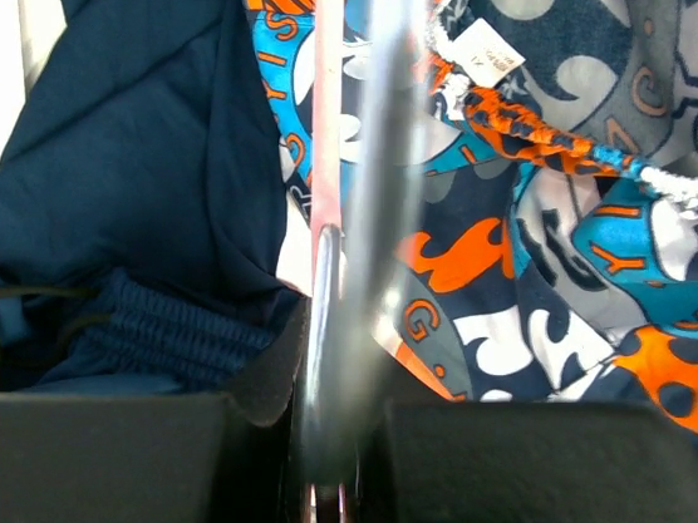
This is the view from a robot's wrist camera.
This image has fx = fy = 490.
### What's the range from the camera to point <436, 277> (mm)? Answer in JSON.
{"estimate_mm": 237}

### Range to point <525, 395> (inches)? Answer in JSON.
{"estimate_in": 8.3}

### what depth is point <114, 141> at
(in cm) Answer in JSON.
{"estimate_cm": 30.9}

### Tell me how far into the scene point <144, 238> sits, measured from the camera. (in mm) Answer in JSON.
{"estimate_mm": 335}

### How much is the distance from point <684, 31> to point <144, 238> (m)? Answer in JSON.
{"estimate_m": 0.312}

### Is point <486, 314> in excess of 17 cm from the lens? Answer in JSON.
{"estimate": true}

